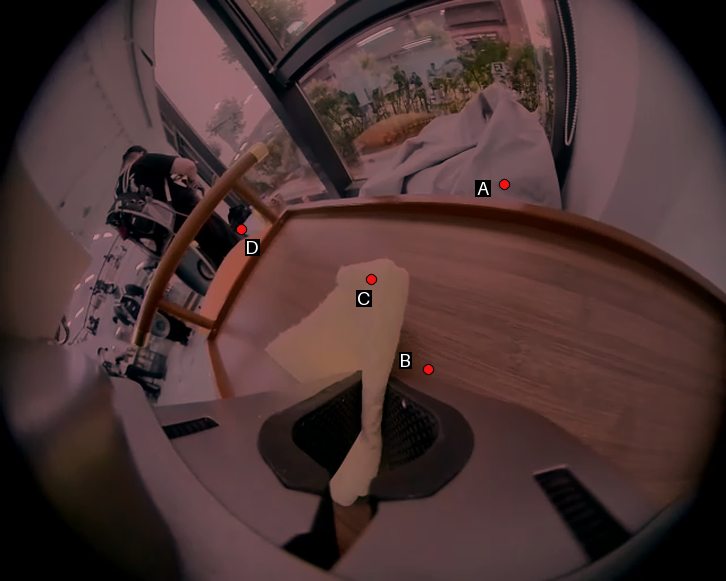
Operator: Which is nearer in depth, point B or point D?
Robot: point B
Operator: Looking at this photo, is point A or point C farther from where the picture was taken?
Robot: point A
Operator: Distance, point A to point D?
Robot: 2410 mm
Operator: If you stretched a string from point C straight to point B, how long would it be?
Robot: 64 mm
